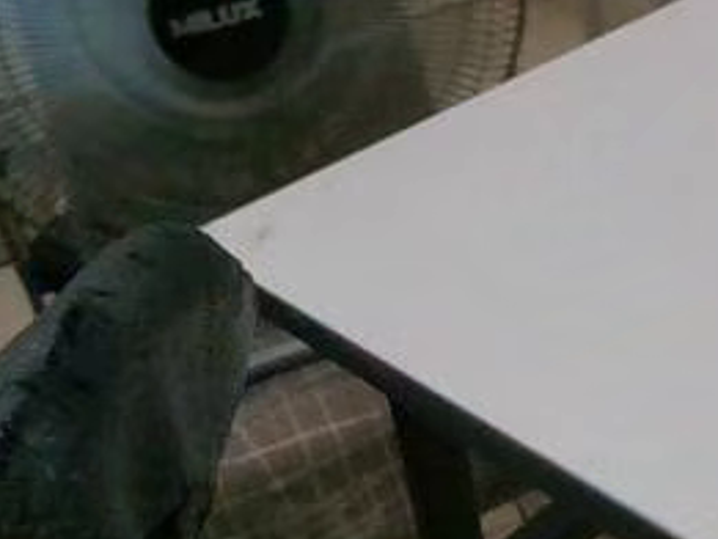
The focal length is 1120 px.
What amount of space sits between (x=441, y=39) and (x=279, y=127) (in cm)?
13.7

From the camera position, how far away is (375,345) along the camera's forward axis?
0.386 m

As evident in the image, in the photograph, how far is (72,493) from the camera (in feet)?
0.241

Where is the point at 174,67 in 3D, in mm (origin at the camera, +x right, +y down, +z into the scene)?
(-124, -140, 788)

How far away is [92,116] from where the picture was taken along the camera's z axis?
0.814 metres

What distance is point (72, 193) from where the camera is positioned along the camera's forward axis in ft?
2.805

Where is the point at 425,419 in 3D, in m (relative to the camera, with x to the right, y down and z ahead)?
(0.022, 0.047, 0.358)

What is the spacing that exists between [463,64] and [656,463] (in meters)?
0.584

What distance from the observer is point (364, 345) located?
1.271 ft

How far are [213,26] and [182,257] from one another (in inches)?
27.89

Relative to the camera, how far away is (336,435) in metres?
0.815

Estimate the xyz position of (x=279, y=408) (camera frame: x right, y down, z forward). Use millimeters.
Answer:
(-54, 99, 840)

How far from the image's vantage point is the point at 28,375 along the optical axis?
0.249 feet

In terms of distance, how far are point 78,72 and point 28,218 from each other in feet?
0.400

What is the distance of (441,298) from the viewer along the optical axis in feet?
1.319

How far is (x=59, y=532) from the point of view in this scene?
0.234 ft

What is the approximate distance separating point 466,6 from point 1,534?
0.788m
